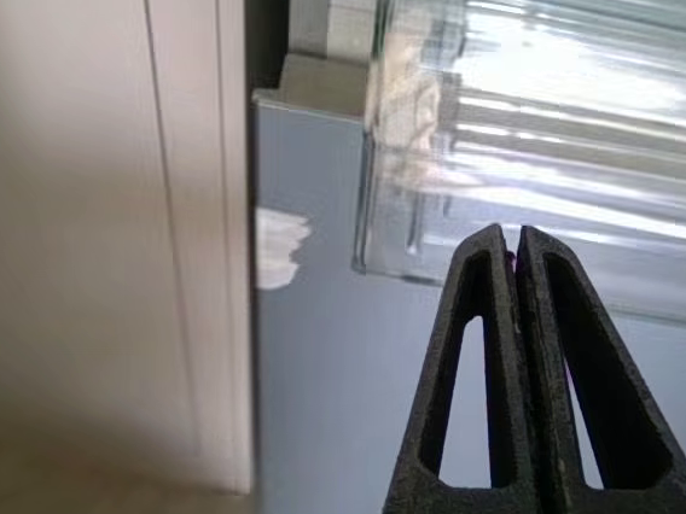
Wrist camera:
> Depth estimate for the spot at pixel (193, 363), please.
Roughly 0.921m
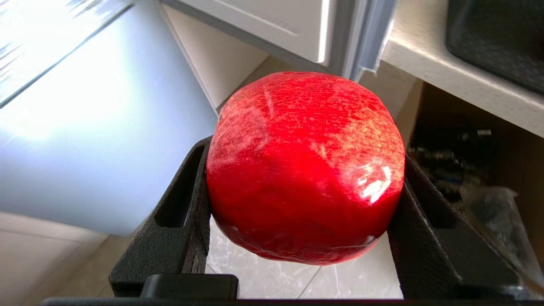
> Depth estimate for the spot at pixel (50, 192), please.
Roughly 0.726m
